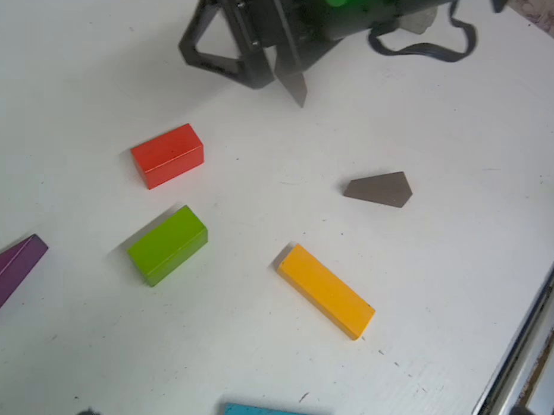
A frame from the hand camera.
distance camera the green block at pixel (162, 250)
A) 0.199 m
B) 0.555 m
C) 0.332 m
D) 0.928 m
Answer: C
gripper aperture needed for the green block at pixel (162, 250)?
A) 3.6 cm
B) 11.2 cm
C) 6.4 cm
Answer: A
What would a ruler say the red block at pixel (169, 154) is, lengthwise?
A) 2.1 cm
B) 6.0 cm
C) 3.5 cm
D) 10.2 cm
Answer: B
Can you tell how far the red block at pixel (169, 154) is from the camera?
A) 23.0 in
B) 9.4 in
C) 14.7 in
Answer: C
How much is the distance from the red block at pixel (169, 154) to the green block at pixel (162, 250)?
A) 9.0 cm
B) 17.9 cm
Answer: A
